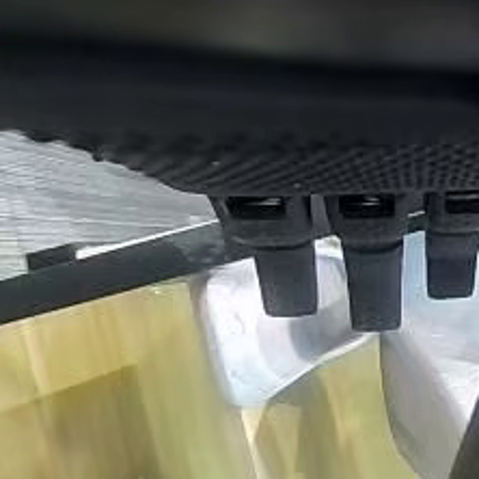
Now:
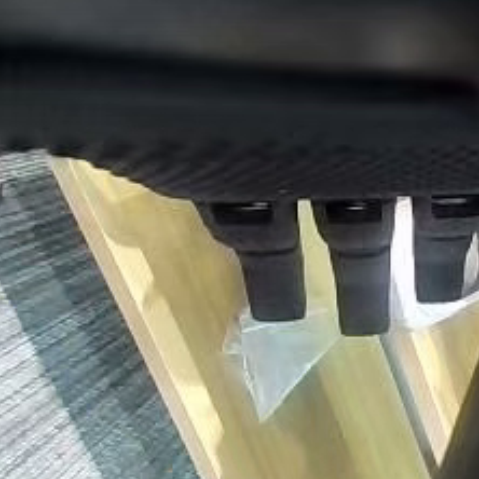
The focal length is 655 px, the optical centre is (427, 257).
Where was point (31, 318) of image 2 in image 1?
out of view
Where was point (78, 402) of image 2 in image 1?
out of view
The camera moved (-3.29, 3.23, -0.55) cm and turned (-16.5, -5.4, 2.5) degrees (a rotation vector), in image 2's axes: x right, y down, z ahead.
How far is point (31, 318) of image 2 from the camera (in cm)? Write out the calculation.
In image 1: out of view, so can't triangulate
Estimated depth ≈ 65.3 cm
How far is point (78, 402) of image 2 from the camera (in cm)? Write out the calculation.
In image 1: out of view, so can't triangulate
Estimated depth ≈ 69.7 cm
